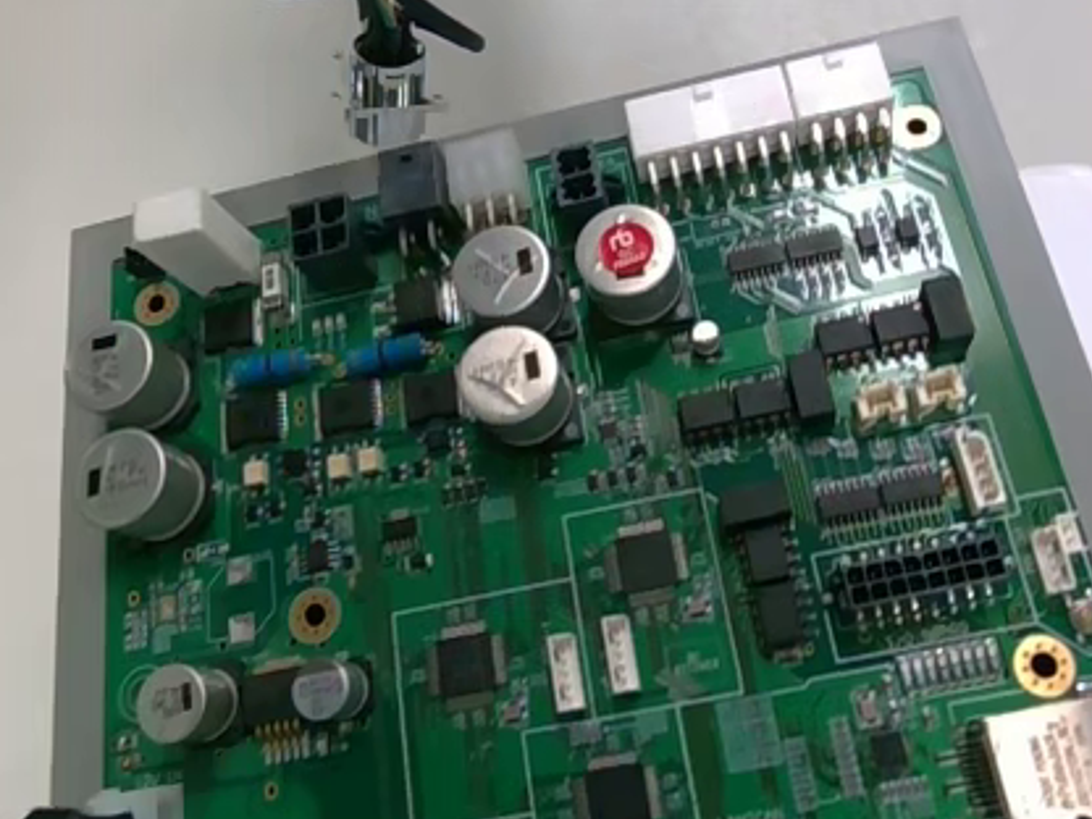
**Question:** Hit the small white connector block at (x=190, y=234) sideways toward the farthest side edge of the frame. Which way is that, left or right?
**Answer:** Right.

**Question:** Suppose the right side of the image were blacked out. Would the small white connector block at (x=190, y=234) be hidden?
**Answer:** No.

